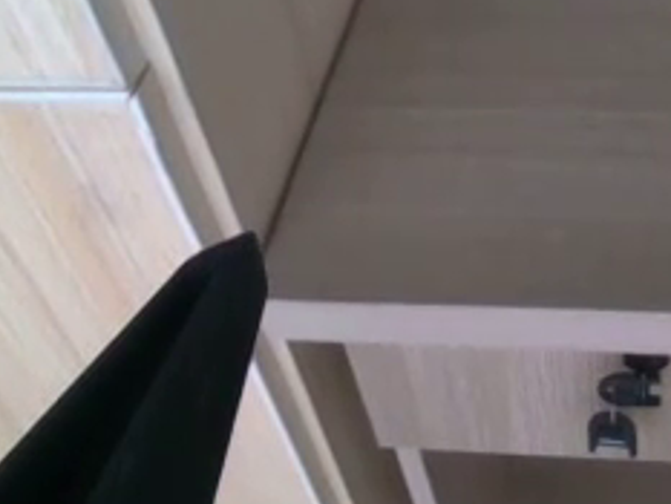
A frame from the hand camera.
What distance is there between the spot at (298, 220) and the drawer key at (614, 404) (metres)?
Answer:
About 0.168 m.
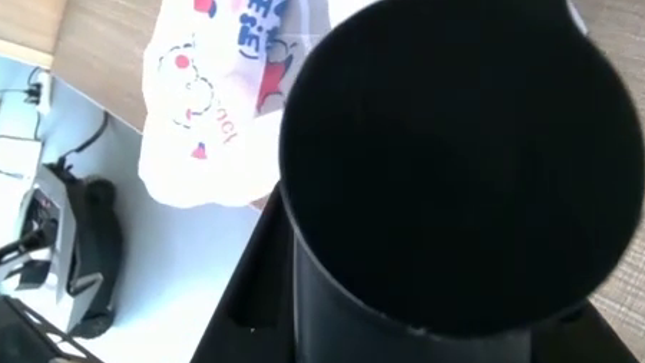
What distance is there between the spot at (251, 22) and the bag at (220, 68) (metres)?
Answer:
About 0.054 m.
